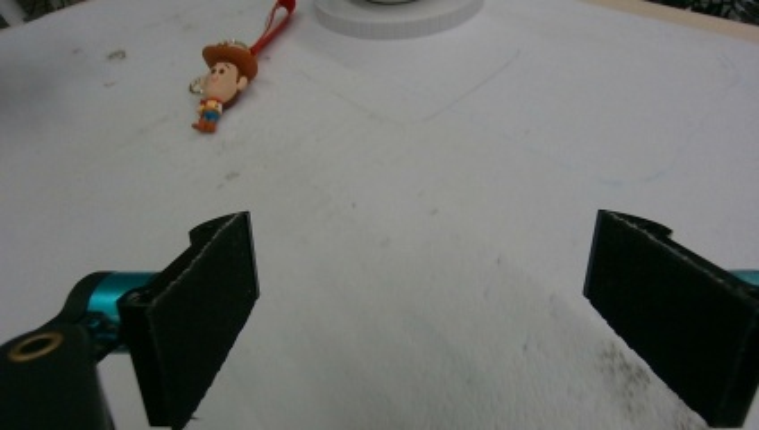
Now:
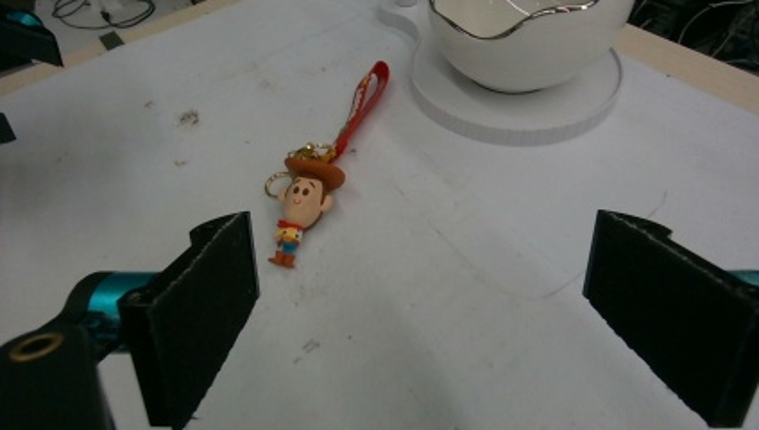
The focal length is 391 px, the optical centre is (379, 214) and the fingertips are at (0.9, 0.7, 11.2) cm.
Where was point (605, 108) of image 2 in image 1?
[474, 2]
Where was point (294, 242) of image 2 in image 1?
[214, 111]
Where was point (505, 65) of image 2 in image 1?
out of view
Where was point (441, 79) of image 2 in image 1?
[340, 2]
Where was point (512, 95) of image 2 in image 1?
[397, 5]
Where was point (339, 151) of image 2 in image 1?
[253, 52]
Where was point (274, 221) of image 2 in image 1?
[197, 104]
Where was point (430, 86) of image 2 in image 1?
[331, 6]
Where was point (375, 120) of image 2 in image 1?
[285, 37]
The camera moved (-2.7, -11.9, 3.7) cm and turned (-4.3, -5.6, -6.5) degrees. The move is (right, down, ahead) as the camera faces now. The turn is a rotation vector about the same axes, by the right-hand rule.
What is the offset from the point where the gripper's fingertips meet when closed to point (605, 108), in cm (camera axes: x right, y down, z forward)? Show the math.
Same point in image 1: (474, 2)
Lens distortion: small
With the camera's turn undone = (474, 2) rotated by (4.3, 5.6, 6.5) degrees = (548, -30)
Parallax in y = -30 - 108 = -138 px
Pixels from centre = -30 - 214 = -244 px
Depth = (focal length · move down - pixels from centre · move ahead) / parallax = (391 · (-11.9) - (-244) · 3.7) / (-138) = (-4652.9 - (-902.8)) / (-138) = -3750.1 / (-138) = 27.2 cm
Right of the camera ≈ 16.0 cm
Down from the camera ≈ -7.5 cm
Offset = (right, down, depth) - fingertips = (16.0, -7.5, 27.2) - (0.9, 0.7, 11.2) = (15.1, -8.2, 16.0) cm
Would the fingertips close on that exact spot? no
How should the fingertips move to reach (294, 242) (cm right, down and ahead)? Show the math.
Same point in image 1: (214, 111)
Lens distortion: small
With the camera's turn undone = (214, 111) rotated by (4.3, 5.6, 6.5) degrees = (268, 67)
Parallax in y = 67 - 242 = -175 px
Pixels from centre = 67 - 214 = -147 px
Depth = (focal length · move down - pixels from centre · move ahead) / parallax = (391 · (-11.9) - (-147) · 3.7) / (-175) = (-4652.9 - (-543.9)) / (-175) = -4109 / (-175) = 23.5 cm
Right of the camera = (x - centre x) · depth / focal length = (294 - 379) · 23.5 / 391 = -5.1 cm
Down from the camera = (y - centre y) · depth / focal length = (242 - 214) · 23.5 / 391 = 1.7 cm
Offset = (right, down, depth) - fingertips = (-5.1, 1.7, 23.5) - (0.9, 0.7, 11.2) = (-6.0, 1.0, 12.3) cm
Would the fingertips close on that exact spot? no
